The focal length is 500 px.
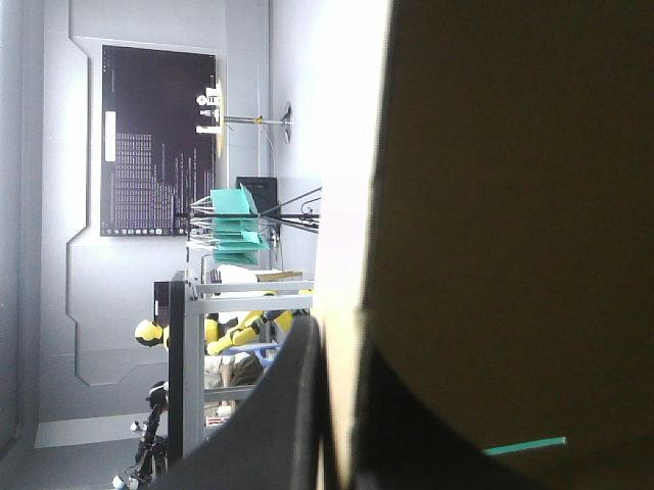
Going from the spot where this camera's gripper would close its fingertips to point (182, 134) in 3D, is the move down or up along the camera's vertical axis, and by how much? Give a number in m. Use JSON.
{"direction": "up", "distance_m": 1.031}

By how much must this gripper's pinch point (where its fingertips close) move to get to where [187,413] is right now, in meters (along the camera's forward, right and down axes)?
(1.741, -0.496, 0.680)

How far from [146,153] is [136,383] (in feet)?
8.696

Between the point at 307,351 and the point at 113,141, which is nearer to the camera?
the point at 307,351

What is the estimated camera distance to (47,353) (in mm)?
5556

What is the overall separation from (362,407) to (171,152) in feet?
19.974

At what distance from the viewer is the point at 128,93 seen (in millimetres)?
5703

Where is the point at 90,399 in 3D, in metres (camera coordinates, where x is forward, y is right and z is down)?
(5.730, -2.609, 2.023)

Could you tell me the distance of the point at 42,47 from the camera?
5.511 metres

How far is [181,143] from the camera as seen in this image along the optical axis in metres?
5.888

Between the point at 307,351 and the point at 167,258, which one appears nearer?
the point at 307,351

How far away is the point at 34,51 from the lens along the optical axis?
5.488 m

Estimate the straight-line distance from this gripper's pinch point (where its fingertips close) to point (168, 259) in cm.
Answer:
606.0

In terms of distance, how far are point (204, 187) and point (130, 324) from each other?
5.821 ft

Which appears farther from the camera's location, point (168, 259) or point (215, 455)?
point (168, 259)

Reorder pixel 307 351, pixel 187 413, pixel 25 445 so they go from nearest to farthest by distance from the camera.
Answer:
1. pixel 307 351
2. pixel 187 413
3. pixel 25 445

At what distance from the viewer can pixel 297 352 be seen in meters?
0.097

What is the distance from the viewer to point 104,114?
5626mm

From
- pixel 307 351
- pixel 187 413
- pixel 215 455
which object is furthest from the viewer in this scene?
pixel 187 413

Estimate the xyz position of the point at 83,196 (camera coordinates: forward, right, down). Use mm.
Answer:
(5620, -2644, -259)

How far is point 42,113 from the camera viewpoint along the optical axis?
5.499m

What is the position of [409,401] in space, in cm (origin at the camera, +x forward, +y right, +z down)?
(7.9, 1.3, 2.9)

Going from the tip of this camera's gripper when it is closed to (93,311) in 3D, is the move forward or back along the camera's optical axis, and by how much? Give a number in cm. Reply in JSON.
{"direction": "forward", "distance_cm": 555.1}

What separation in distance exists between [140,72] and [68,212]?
1.747 meters

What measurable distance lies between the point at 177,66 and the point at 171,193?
1.469 metres

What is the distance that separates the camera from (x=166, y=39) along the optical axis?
5.992m
